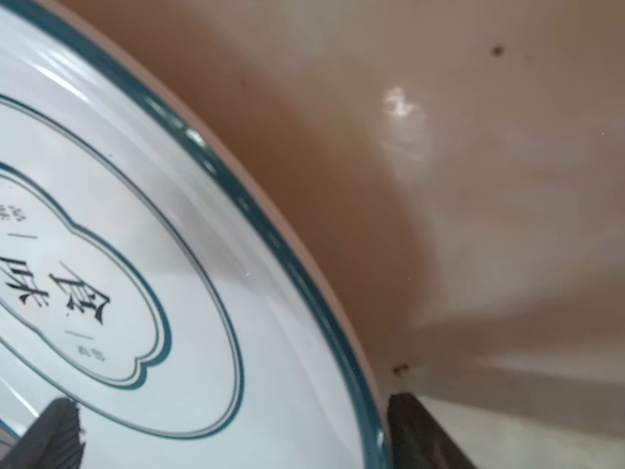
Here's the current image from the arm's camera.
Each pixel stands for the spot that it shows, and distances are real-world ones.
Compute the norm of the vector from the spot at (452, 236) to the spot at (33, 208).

9.0 centimetres

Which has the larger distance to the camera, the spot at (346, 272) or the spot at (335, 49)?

The spot at (346, 272)

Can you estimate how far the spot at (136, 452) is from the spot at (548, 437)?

11.4 centimetres

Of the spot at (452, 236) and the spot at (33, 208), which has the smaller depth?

The spot at (452, 236)

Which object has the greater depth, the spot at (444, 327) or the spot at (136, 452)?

The spot at (136, 452)

